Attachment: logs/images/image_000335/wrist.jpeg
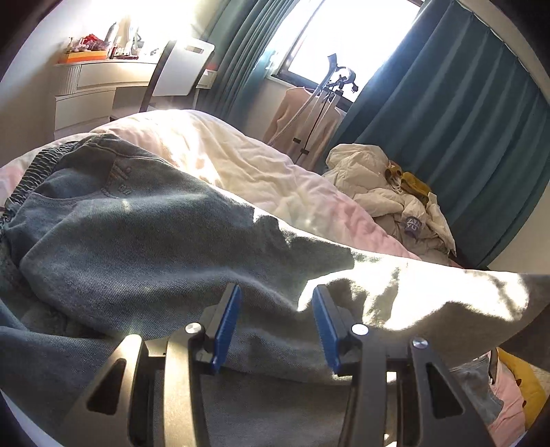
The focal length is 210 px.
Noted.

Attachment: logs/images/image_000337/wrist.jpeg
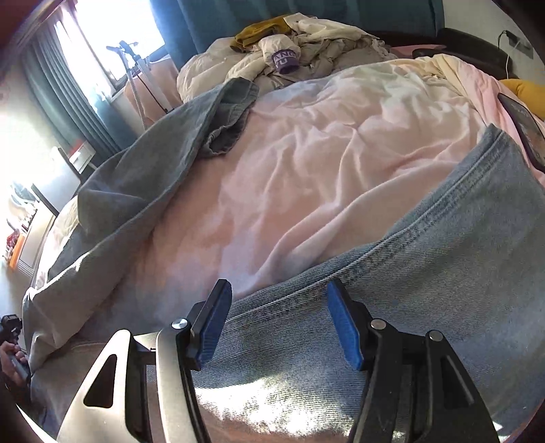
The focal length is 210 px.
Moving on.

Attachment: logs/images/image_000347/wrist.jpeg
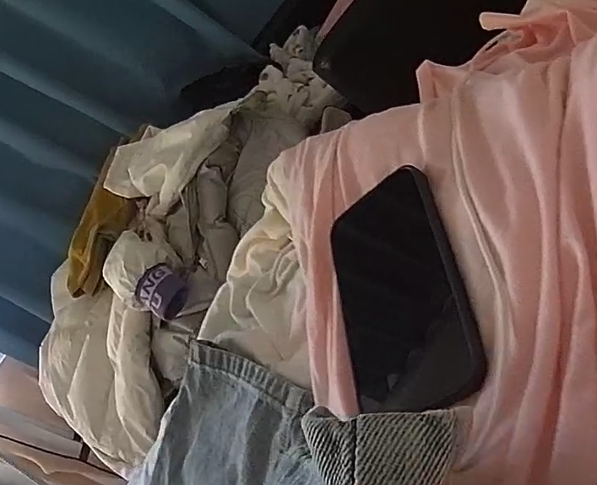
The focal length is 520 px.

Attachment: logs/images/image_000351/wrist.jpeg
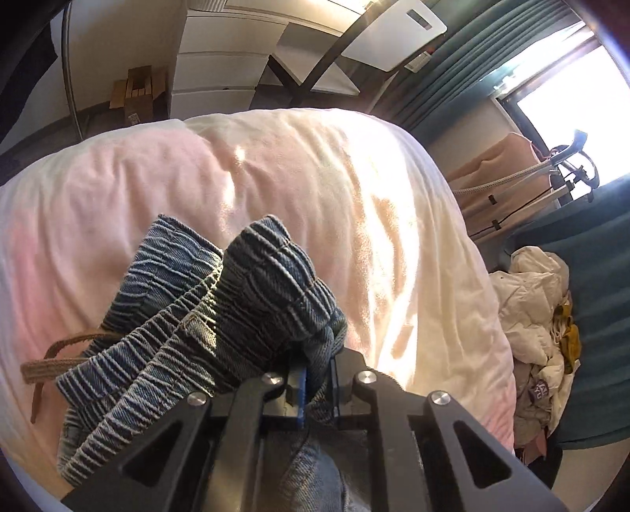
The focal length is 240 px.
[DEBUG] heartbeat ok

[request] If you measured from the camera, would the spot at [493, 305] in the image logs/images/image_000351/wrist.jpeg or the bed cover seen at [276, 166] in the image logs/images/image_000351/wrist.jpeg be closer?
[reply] the bed cover seen at [276, 166] in the image logs/images/image_000351/wrist.jpeg
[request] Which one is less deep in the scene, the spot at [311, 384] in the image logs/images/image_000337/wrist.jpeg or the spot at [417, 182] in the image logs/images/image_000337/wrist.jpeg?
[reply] the spot at [311, 384] in the image logs/images/image_000337/wrist.jpeg
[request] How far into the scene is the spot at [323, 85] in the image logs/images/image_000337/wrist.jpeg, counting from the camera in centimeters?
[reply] roughly 27.3 cm
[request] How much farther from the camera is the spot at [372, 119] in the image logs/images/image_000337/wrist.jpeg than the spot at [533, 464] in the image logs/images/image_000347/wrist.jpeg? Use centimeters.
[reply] 2.7 cm
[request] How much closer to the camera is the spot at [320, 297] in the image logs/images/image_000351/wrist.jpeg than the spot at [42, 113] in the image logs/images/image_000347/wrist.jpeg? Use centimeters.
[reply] 113.4 cm
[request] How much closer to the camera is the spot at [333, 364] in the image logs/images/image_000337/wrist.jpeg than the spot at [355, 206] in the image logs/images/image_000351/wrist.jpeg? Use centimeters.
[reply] 7.8 cm
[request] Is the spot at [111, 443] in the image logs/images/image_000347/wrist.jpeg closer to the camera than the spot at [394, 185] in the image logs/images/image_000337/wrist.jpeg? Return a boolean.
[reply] false
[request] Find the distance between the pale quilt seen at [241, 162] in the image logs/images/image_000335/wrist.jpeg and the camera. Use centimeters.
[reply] roughly 35.5 cm
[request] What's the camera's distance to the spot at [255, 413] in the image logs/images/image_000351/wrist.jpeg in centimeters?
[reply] roughly 5.8 cm
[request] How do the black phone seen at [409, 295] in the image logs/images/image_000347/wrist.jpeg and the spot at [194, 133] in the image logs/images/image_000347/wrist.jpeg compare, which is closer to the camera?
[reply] the black phone seen at [409, 295] in the image logs/images/image_000347/wrist.jpeg
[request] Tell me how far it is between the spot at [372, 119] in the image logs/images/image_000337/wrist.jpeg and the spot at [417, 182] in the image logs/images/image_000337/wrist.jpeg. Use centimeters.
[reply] roughly 10.1 cm
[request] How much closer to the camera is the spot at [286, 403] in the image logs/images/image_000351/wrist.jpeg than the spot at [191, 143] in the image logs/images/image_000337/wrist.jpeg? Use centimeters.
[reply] 15.6 cm
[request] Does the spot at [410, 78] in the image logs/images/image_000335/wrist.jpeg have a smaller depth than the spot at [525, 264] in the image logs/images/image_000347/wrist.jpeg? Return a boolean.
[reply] false
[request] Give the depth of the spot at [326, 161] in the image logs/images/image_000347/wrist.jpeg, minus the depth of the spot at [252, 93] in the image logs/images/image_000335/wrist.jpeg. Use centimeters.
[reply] -91.5 cm
